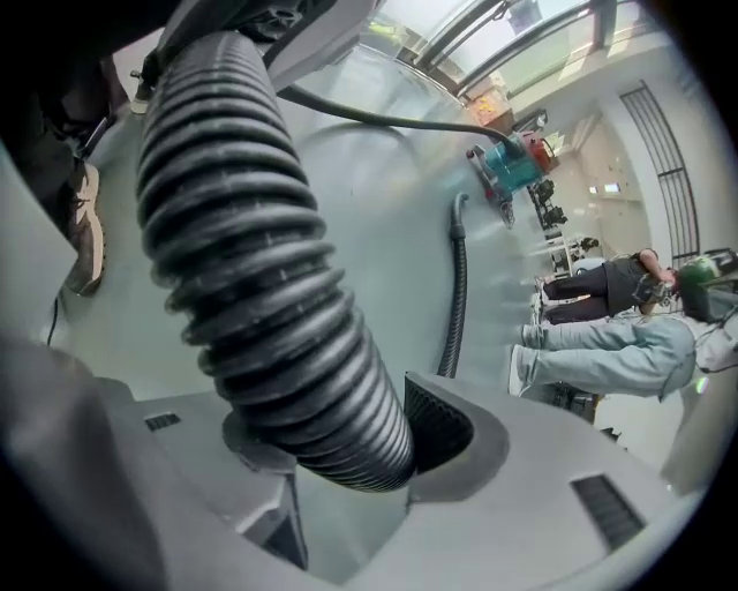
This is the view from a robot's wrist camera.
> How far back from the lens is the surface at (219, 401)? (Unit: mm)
From where the picture was taken, the surface at (219, 401) is about 219 mm away.
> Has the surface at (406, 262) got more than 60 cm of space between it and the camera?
No.
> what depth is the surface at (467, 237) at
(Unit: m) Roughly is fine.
The distance between the lens and the surface at (467, 237) is 0.64 m.
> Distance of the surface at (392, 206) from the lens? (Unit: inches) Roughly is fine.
From where the picture was taken, the surface at (392, 206) is about 18 in away.
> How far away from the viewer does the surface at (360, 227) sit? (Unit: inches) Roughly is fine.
The camera sees the surface at (360, 227) at a depth of 16 in.
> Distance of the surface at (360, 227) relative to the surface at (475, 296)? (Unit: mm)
A string stretched from the surface at (475, 296) to the surface at (360, 227) would measure 505 mm.
